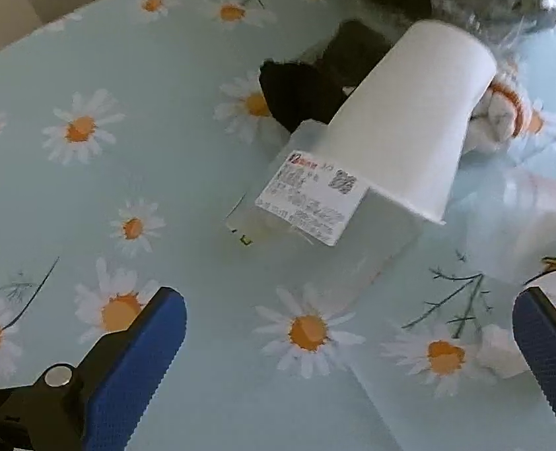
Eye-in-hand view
Depth of the point at [383, 273] from the viewer? Answer in centimetres. Digits only.
22
Which has more distance from the camera: the point at [286, 36] or the daisy-cloth table located at [39, 204]?
point at [286, 36]
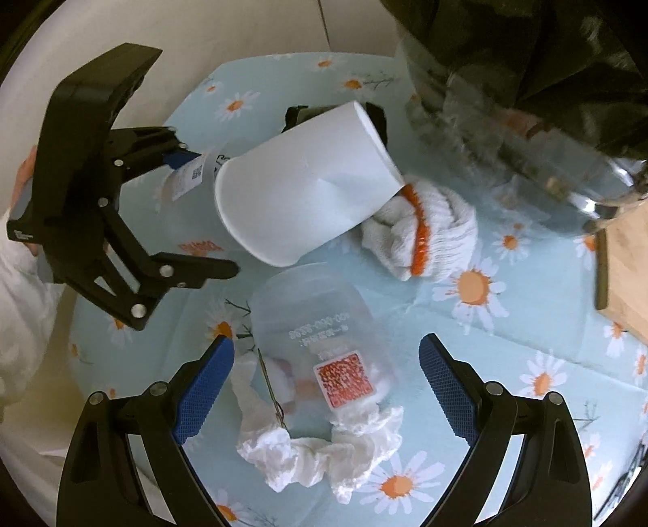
Depth of the knitted glove located at [429, 235] from the viewer? Answer in centimetres. Digits only.
12
Which has more distance from the camera: the point at [357, 142] or the point at [190, 414]?
point at [357, 142]
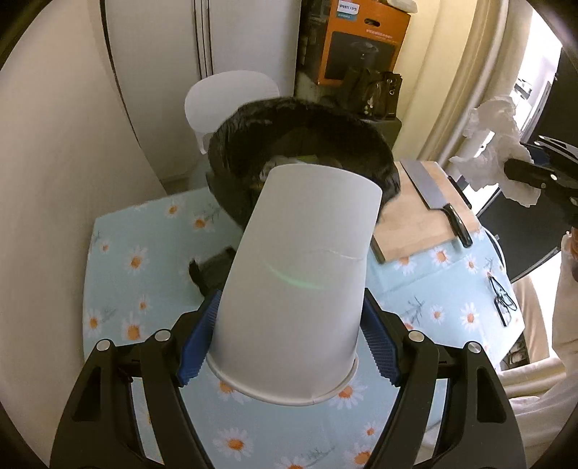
Depth of the blue daisy cloth located at [137, 260] from the viewer? Answer in centimetres. Digits only.
35
Which has more distance from the camera: the knife located at [437, 198] or the point at [249, 94]?
point at [249, 94]
